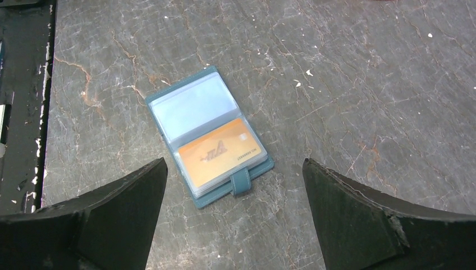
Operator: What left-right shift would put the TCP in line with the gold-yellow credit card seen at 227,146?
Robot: left by 0.4 inches
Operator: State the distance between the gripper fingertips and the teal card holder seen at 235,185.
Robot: 4.9 inches
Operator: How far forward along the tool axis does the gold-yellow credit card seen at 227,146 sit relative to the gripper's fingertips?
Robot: 3.5 inches
